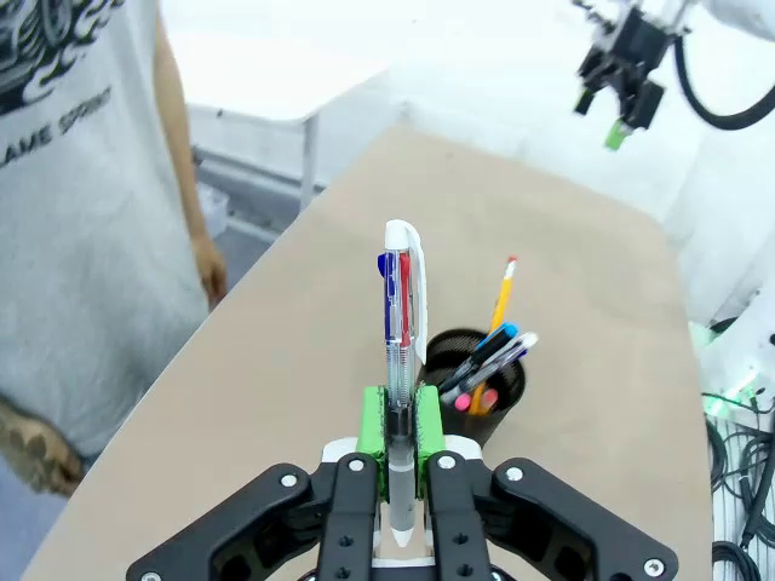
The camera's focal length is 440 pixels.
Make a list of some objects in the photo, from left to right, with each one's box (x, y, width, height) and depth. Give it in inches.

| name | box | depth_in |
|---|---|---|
| white table | [170, 30, 218, 181] | 37.5 |
| black mesh pen holder | [419, 328, 107, 119] | 13.8 |
| white pen | [463, 333, 76, 59] | 11.8 |

